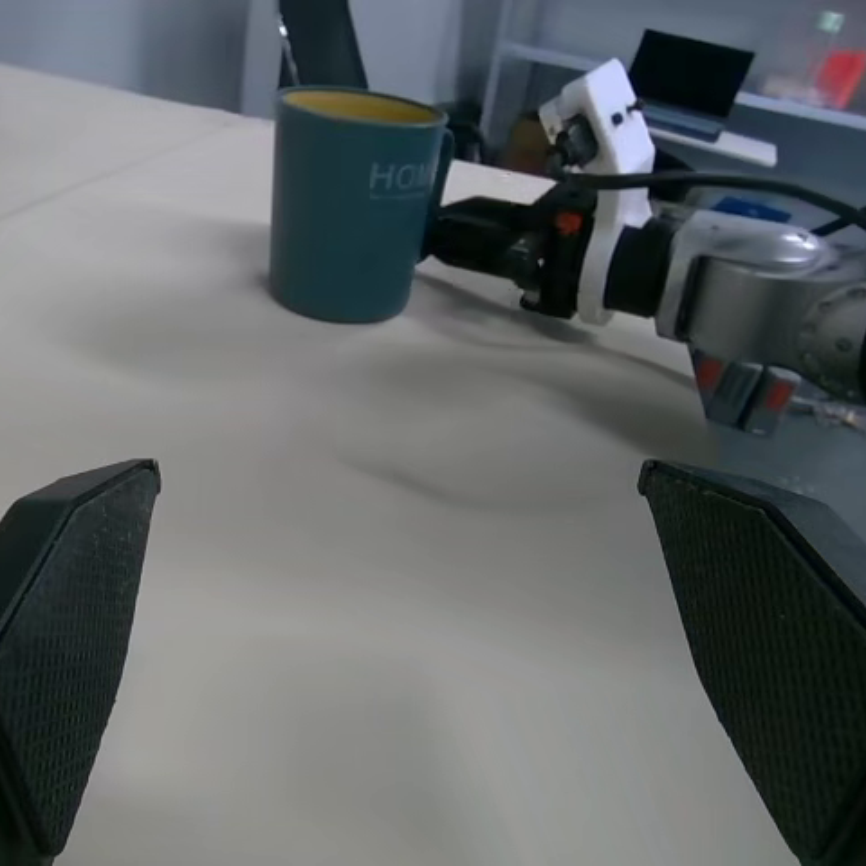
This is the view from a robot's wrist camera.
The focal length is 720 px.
### Determine the physical width of the mug.
Options: 106mm | 76mm
76mm

### what depth is the mug at
Options: 317mm | 178mm
317mm

### I'd like the real length of the mug, please.
Options: 117mm | 246mm | 520mm
117mm

